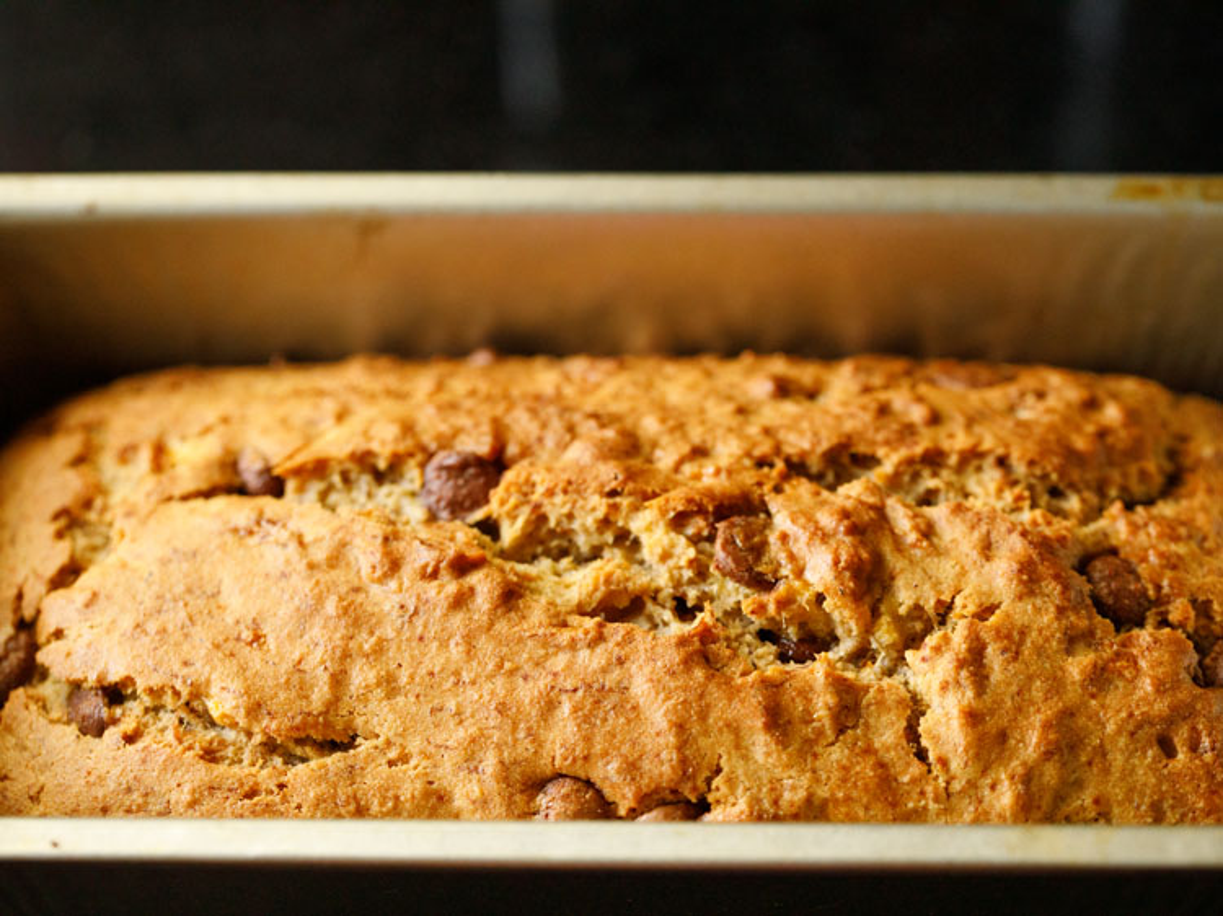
The spot at (90, 455) or the spot at (1124, 737), farther from camera?
spot at (90, 455)

Judging from the image, how far is the spot at (90, 455) from the chocolate chip at (457, 483)? Use centimetres. Leave out the unit.
6.5

From the camera, how far is the chocolate chip at (457, 483)? Use centimetres. Leave out the unit.
28.9

For this image, determine the depth of the spot at (180, 579). Use centimetres. Leave out the unit.
28.3

Let me know the depth of the spot at (1085, 709). Use centimetres. Leave out the unit.
26.8

